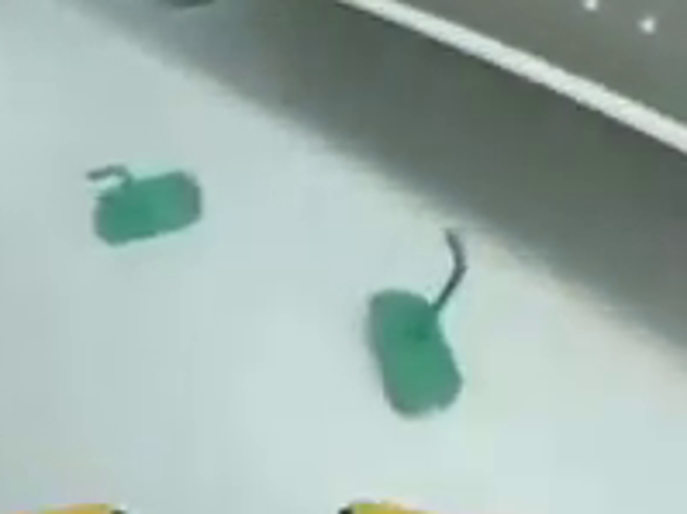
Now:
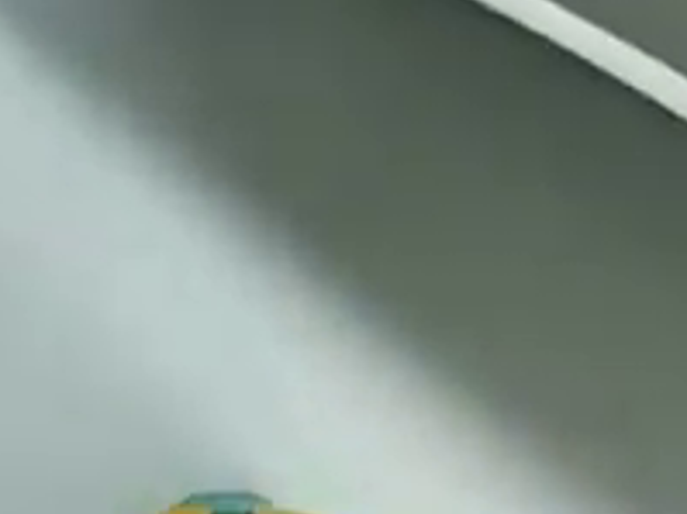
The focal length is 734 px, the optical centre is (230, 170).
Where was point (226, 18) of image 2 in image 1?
[361, 76]
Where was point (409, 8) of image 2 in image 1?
[472, 75]
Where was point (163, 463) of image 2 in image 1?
[355, 290]
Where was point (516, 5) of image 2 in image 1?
[533, 73]
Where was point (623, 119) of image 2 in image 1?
[595, 128]
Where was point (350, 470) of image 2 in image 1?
[466, 284]
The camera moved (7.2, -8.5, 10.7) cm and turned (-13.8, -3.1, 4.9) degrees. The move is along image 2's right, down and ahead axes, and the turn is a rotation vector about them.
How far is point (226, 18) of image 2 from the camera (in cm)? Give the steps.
In image 1: (361, 76)
Lens distortion: small
With the camera's turn undone = (361, 76) rotated by (13.8, 3.1, -4.9) degrees = (395, -129)
Shift in x = 395 − 226 = 169 px
Pixels from centre = 395 − 230 = 165 px
Depth = (focal length × move right − pixels from centre × move ahead) / shift = (734 × 7.2 − 165 × 10.7) / 169 = (5284.8 − 1765.5) / 169 = 3519.3 / 169 = 20.8 cm
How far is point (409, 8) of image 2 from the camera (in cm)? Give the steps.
In image 1: (472, 75)
Lens distortion: too large to triangulate
Estimated depth ≈ 18.7 cm
